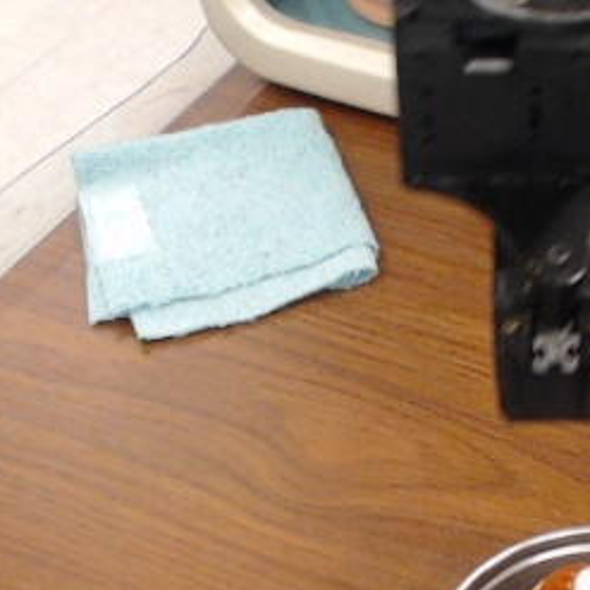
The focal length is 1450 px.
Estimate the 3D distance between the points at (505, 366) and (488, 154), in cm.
5.0
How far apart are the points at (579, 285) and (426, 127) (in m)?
0.050
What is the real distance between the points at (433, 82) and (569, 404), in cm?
9.0
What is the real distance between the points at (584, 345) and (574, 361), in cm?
1.0
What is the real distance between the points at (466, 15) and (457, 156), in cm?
3.5
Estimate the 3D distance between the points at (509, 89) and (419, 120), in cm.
2.2
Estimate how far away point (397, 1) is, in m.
0.314
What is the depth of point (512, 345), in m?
0.343
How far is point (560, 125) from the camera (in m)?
0.331
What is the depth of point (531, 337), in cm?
34.2
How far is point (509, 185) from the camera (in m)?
0.338
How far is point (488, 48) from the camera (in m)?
0.317
